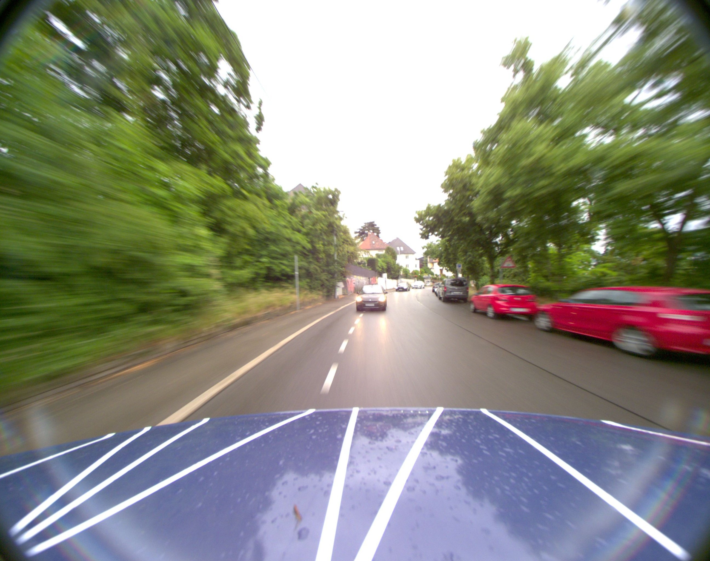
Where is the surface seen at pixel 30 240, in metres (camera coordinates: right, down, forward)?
(-4.58, -0.59, 3.50)

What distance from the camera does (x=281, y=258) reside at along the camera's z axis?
46.6ft

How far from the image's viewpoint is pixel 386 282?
49033 millimetres

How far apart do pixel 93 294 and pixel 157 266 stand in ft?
3.32

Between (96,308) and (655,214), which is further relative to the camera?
(655,214)

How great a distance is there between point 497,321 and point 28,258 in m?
12.9

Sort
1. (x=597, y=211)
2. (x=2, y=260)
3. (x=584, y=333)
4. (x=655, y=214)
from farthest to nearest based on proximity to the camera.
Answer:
(x=655, y=214) > (x=597, y=211) > (x=584, y=333) > (x=2, y=260)

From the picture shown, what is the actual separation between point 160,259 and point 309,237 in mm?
13928

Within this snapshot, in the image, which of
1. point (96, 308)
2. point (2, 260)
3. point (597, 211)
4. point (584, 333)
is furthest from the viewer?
point (597, 211)

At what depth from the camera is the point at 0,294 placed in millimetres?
3150

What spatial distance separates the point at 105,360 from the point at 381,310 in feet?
40.6

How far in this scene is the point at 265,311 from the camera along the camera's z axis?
10652mm

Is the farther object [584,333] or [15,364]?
[584,333]

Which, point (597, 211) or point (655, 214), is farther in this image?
point (655, 214)

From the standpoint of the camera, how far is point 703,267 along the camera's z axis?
12.0 metres

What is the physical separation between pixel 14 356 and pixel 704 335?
10.5 metres

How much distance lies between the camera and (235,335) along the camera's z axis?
26.2 feet

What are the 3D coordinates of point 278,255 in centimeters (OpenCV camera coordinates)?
(-454, -158, 1449)

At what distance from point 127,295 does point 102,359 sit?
1247mm

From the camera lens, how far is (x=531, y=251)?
39.1 ft

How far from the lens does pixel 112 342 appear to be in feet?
14.4

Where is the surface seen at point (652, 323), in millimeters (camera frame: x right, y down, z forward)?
(5655, 761, 4769)

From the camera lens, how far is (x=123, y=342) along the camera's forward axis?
442cm
